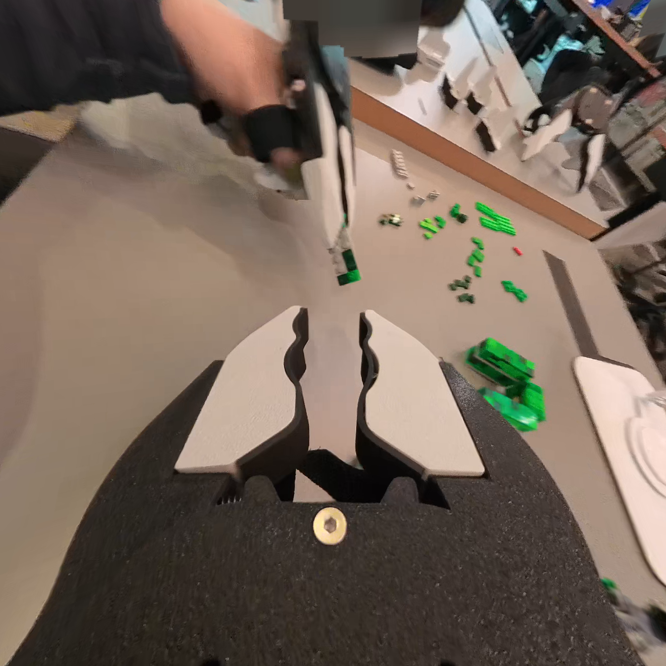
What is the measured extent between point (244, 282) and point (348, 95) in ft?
0.518

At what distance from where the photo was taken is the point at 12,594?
11.5 cm

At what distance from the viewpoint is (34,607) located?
4.57 inches

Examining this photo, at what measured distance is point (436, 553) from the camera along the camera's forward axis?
4.6 centimetres

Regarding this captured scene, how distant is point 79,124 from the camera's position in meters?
0.217

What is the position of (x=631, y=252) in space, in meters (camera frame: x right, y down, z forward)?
(2.916, -0.791, 2.730)

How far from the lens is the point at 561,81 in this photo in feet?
7.439

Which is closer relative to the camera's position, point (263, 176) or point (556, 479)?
point (263, 176)

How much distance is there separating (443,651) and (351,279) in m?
0.185

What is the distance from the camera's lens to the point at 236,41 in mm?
170

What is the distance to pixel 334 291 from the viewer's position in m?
0.248

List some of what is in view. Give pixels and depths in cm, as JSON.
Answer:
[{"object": "white tray", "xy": [620, 432], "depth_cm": 31.8}]

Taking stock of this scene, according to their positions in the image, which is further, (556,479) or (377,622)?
(556,479)

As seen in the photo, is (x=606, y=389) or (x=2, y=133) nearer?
(x=2, y=133)

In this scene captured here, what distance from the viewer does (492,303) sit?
1.093ft

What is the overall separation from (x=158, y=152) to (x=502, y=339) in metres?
0.380

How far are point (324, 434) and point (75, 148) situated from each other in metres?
0.278

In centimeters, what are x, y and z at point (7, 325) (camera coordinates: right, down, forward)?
(-17.5, -0.4, 15.0)
